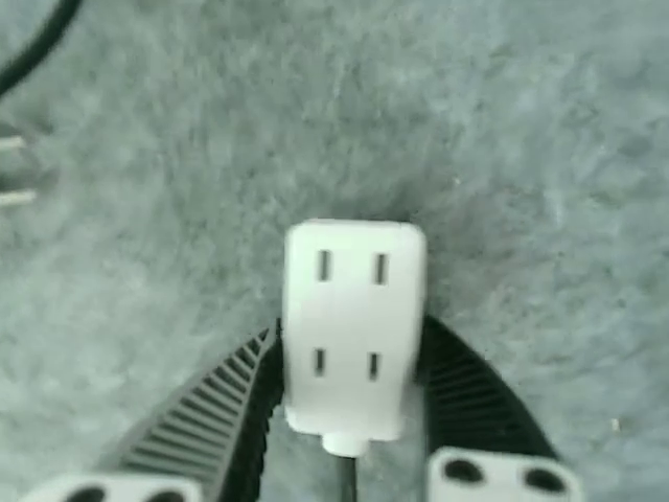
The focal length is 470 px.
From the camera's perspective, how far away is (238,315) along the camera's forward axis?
4.92 inches

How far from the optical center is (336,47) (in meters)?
0.12

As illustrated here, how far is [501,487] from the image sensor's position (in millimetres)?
70

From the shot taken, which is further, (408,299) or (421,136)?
(421,136)

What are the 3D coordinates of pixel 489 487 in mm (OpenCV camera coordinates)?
(23, 35, 70)

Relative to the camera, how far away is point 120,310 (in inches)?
4.92

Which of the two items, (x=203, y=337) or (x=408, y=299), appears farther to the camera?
(x=203, y=337)

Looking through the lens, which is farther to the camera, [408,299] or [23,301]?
[23,301]

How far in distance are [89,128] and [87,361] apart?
0.06m

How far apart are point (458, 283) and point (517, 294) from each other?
16mm

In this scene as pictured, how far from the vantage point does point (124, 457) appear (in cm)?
8.0

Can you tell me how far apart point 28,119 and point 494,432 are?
128 mm

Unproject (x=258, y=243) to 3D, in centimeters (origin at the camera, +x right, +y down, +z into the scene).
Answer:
(-1.9, -0.2, 12.2)

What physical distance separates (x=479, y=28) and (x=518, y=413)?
8.7 centimetres

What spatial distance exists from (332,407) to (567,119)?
89 mm

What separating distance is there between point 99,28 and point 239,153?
4.5cm

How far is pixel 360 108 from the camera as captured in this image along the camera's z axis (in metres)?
0.12

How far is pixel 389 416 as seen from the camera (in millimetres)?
103

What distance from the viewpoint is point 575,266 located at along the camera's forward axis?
12.2 cm

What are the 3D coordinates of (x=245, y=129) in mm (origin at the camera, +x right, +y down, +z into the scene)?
(-22, -30, 118)

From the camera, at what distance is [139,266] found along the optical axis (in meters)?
0.12
